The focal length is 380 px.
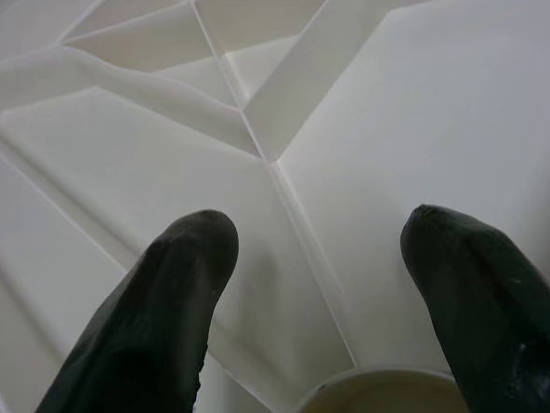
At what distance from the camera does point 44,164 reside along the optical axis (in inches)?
8.77

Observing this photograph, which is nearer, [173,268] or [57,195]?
[173,268]

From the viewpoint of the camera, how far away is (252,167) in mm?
170

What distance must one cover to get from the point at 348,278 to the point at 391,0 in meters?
0.135

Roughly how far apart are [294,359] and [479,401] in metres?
0.062

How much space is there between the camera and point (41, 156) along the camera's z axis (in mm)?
228

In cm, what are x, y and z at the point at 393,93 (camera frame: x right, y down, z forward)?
(4.8, -4.6, 15.1)

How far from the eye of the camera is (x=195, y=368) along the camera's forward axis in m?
0.072

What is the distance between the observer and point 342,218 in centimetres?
13.5

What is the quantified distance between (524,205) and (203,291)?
0.322 feet

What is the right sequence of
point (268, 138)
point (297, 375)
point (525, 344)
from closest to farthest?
point (525, 344) < point (297, 375) < point (268, 138)

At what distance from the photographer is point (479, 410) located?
0.216 ft

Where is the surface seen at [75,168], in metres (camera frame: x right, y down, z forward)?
(-0.111, -0.021, 0.213)

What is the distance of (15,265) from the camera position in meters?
0.180

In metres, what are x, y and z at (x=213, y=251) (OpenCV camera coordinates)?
(-0.014, 0.010, 0.086)

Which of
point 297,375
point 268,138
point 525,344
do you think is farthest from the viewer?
point 268,138

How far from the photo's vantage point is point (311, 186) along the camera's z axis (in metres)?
0.147

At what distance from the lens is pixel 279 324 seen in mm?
128

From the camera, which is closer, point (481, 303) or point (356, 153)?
point (481, 303)

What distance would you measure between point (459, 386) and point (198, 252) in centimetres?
5.8

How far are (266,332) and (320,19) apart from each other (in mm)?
141

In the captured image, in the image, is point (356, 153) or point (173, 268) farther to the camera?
point (356, 153)

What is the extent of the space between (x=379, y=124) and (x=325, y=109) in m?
0.028
